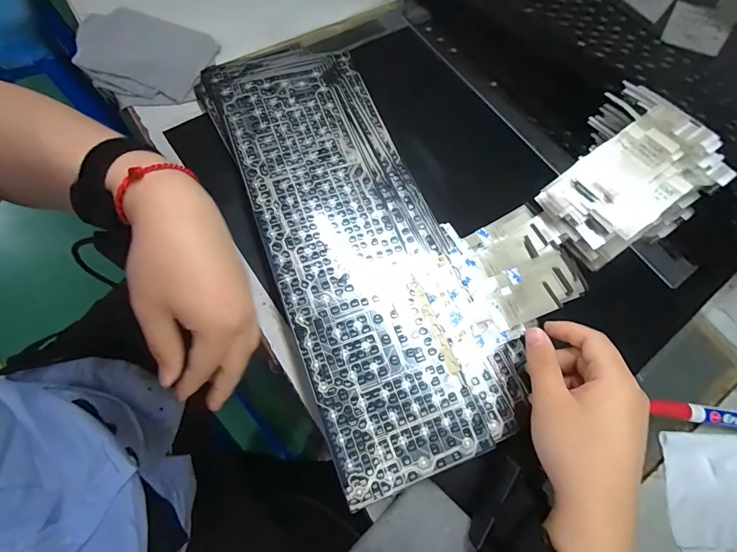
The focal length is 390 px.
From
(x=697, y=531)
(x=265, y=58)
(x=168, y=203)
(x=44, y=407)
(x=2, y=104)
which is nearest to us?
(x=168, y=203)

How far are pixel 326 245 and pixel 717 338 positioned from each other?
40.5 cm

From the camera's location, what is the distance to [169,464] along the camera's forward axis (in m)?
0.439

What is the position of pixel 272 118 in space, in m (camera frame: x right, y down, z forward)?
(-0.102, -0.166, 0.407)

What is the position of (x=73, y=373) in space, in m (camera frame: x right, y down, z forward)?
(-0.382, 0.126, 0.498)

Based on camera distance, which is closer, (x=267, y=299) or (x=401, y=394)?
(x=401, y=394)

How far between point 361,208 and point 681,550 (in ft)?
1.299

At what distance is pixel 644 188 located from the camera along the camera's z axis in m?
0.339

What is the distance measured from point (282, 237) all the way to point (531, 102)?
35.4 cm

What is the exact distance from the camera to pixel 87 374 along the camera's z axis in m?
0.503

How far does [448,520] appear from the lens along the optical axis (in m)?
0.301

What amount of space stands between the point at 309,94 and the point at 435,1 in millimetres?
233

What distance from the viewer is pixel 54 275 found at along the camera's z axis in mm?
1182

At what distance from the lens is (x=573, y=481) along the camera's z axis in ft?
0.814

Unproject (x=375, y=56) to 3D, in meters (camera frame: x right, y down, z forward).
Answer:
(0.009, -0.283, 0.497)

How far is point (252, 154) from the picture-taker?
1.282ft

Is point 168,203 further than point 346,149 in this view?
No

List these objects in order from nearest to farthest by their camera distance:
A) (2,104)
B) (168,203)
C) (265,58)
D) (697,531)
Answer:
(168,203), (2,104), (697,531), (265,58)

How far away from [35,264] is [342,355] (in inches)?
50.78

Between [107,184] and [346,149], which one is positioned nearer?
[107,184]

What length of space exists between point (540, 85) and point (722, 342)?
1.107 feet

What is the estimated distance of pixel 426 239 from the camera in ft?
1.211

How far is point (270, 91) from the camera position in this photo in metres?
0.420
